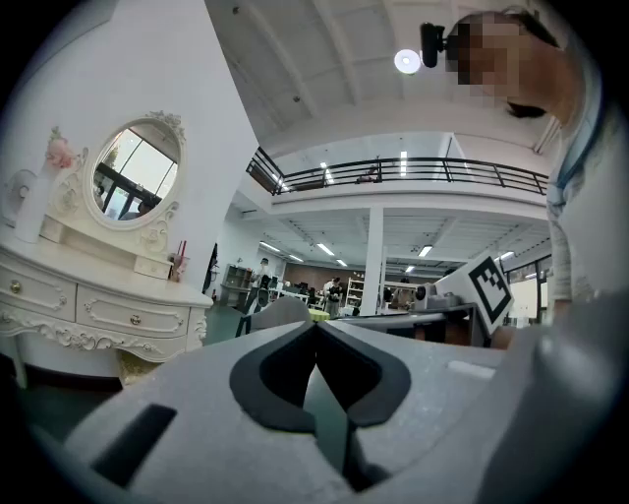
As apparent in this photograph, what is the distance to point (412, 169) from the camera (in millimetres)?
2687

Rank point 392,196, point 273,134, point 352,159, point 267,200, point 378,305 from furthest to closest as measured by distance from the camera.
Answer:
point 273,134, point 352,159, point 267,200, point 392,196, point 378,305

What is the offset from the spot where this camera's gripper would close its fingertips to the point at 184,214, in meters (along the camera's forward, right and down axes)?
(0.591, -0.776, -0.259)

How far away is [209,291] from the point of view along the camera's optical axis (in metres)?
3.216

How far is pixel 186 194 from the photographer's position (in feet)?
2.272

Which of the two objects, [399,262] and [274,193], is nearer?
[274,193]

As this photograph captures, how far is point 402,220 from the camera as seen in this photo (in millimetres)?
3174

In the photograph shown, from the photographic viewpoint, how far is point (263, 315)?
1021 millimetres

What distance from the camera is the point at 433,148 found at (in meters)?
2.896

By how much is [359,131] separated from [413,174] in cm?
179.3

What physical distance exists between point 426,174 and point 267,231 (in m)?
4.525

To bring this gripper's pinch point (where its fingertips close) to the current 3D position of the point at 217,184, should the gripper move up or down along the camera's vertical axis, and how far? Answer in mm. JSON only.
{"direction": "up", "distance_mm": 505}

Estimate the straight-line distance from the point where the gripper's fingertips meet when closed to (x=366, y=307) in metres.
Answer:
2.158

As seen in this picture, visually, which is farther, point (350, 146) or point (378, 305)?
point (350, 146)

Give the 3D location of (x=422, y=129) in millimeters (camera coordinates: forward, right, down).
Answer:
(2537, 2592, -2889)

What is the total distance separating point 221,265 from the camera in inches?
138.52

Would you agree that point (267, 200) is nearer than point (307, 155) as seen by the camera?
Yes

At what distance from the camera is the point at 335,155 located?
12.376 feet

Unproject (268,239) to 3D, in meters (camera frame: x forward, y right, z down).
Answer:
(4.705, -1.491, -0.303)

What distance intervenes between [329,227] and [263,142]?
12.650 feet

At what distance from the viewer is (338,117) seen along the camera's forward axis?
11.010 ft

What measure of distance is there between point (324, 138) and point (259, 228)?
3.268 metres

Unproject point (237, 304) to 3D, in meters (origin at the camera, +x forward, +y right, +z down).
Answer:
(3.770, -2.174, 1.567)

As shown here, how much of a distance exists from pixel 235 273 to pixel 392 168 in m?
4.678

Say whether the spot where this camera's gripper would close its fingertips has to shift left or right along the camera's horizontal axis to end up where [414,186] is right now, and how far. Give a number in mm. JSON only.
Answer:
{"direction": "right", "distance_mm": 1682}

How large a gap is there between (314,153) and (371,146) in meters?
1.622

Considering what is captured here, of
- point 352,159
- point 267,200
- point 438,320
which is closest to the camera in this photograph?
point 438,320
